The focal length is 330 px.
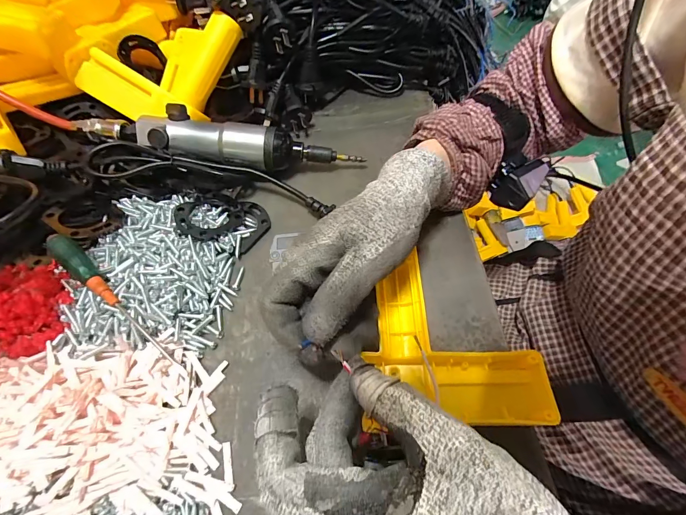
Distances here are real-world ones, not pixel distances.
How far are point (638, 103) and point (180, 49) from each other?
0.415m

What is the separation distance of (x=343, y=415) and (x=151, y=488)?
0.138 metres

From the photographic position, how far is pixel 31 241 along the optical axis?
0.278 meters

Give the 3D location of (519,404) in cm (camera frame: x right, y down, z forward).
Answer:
(11.5, 9.5, 21.5)

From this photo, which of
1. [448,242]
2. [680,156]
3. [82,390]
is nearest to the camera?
[680,156]

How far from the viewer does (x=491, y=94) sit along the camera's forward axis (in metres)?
0.316

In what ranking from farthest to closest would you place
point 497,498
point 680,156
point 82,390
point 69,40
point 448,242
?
point 69,40
point 448,242
point 82,390
point 680,156
point 497,498

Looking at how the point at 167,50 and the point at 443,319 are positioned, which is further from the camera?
the point at 167,50

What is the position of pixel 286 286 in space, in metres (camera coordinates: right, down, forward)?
(-0.033, 0.017, 0.192)

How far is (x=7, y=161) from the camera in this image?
274 millimetres

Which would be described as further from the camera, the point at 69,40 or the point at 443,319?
the point at 69,40

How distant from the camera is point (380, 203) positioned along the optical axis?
0.208 metres

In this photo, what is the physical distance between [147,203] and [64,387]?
0.163 metres

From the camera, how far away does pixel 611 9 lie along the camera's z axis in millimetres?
228

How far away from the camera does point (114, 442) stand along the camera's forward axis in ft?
0.690

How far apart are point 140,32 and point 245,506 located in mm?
449

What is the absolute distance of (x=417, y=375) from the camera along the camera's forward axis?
0.236m

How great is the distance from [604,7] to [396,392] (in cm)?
29.9

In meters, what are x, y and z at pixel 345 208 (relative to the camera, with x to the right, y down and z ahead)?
(0.002, -0.031, 0.206)

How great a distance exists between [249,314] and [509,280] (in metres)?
0.358

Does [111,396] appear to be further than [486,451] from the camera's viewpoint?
Yes

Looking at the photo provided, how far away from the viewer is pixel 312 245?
0.193 meters

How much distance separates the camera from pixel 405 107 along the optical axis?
39.6 cm
